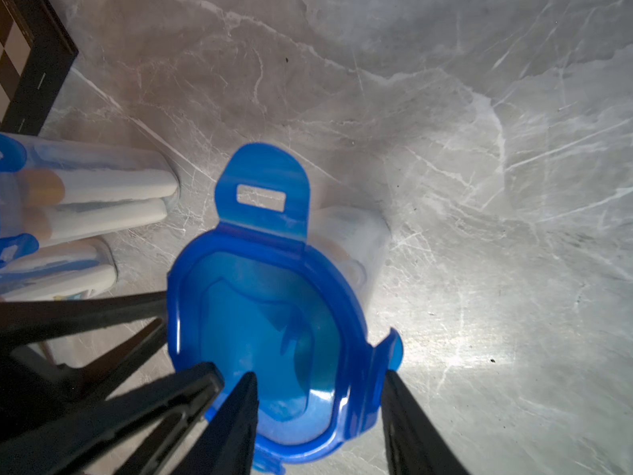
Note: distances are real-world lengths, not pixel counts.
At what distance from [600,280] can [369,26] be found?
22.7 centimetres

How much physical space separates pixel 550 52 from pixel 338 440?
0.763 feet

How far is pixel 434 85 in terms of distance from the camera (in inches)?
7.41

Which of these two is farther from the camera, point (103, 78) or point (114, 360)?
point (103, 78)

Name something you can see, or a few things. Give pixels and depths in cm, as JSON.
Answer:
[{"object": "blue lid", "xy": [268, 331], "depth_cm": 10.4}]

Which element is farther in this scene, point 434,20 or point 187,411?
point 434,20

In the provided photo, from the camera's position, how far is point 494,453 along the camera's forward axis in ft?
0.729

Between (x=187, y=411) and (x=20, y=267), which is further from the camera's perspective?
(x=20, y=267)

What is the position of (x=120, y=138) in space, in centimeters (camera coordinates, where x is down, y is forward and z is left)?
(-10.7, 30.9, 22.5)

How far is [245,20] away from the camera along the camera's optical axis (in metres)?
0.230

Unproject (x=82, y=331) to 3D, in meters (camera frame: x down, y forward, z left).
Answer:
(0.035, 0.109, 0.093)

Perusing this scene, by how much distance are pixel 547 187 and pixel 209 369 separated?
0.721 ft

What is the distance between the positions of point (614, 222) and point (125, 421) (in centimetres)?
26.5

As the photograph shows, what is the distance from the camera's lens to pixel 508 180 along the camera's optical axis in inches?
7.19

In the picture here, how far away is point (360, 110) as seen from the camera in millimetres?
210

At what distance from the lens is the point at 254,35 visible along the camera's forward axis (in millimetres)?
229

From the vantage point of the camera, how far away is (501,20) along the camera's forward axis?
0.552ft

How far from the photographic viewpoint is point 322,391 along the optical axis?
9.8 cm
